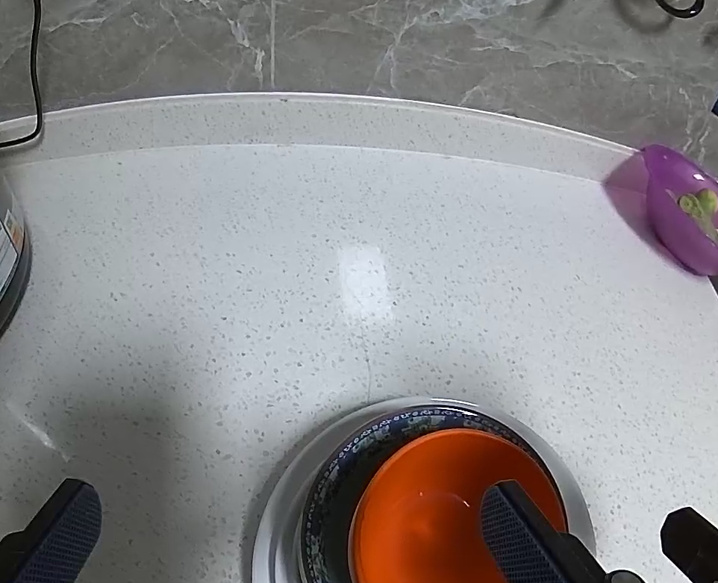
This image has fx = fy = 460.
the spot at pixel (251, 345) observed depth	324 mm.
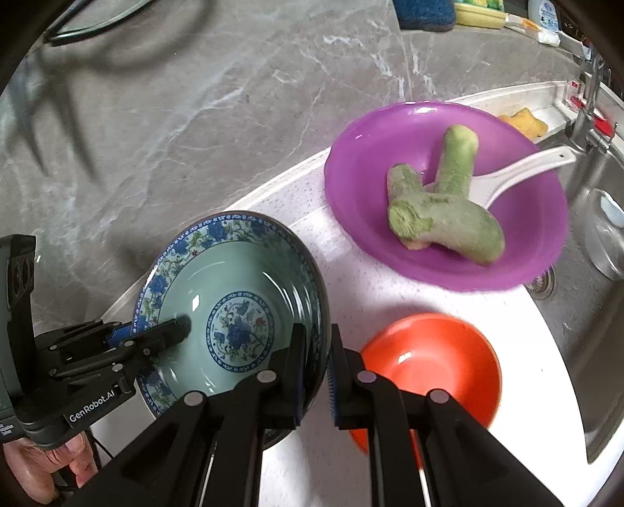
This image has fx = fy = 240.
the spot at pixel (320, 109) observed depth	184 mm.
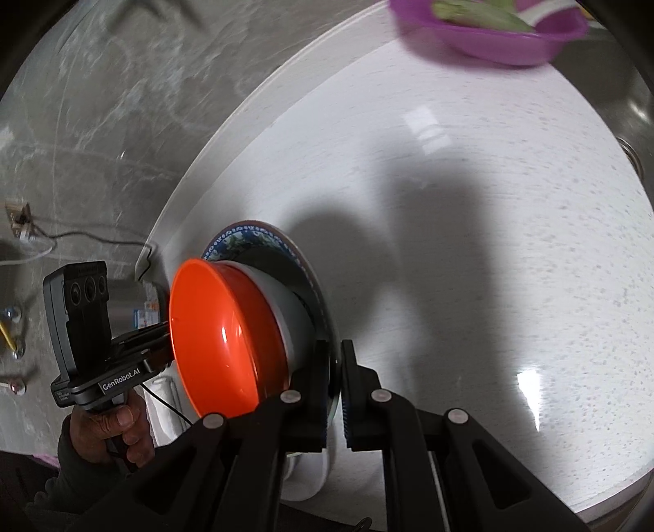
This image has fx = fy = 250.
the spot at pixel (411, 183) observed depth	204 mm.
